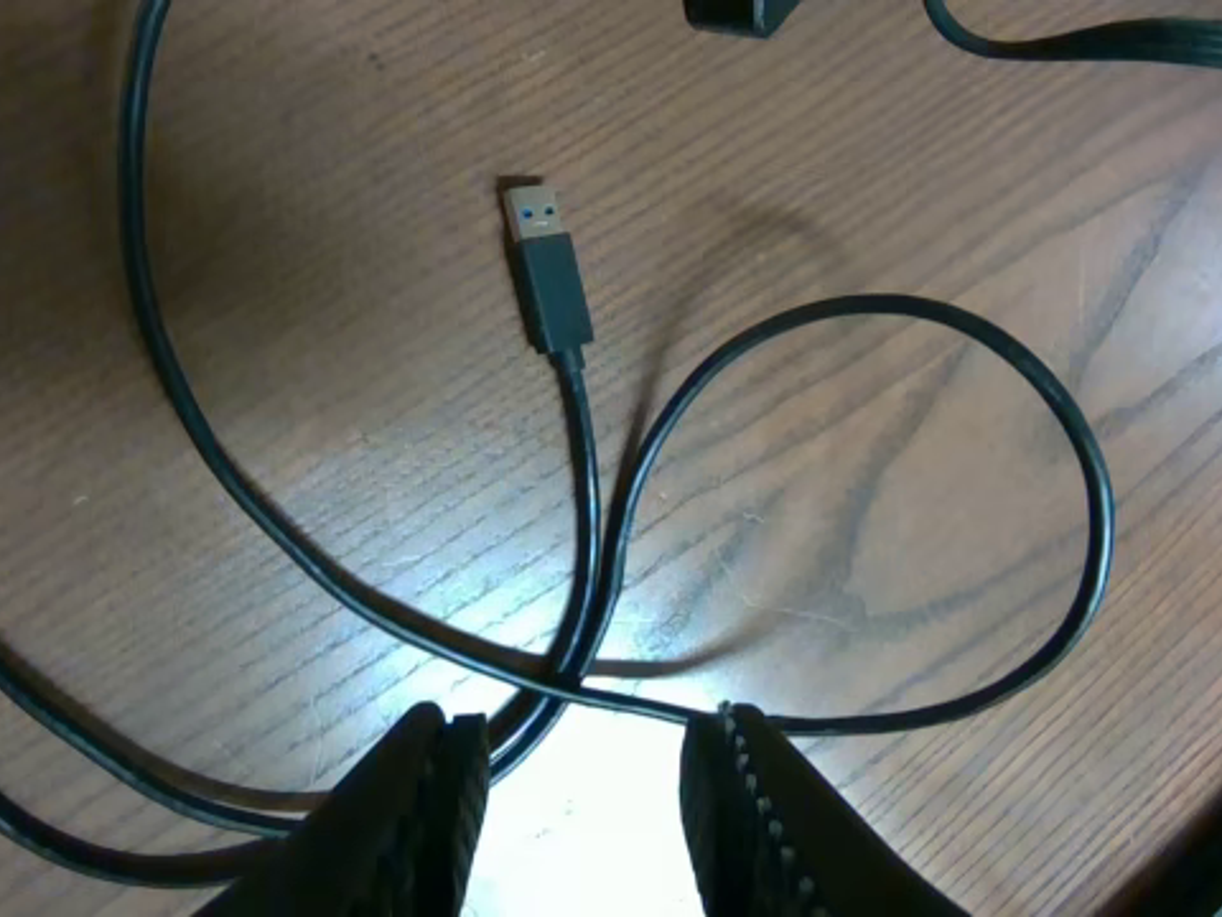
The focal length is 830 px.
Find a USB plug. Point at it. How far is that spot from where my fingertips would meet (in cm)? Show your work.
Where the fingertips would meet: pixel (578, 752), depth ≈ 9.5 cm
USB plug: pixel (548, 263), depth ≈ 19.7 cm
Ahead = object depth − fingertip depth = 19.7 − 9.5 = 10.2 cm
Right of the fingertips ≈ -0.8 cm
Down from the fingertips ≈ -8.0 cm
Total distance = √(ahead² + right² + down²) = √(10.2² + (-0.8)² + (-8.0)²) = 13.0 cm
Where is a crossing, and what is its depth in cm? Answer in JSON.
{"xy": [566, 681], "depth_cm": 20.9}
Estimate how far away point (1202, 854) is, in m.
0.289
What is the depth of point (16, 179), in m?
0.167
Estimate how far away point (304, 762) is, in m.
0.194
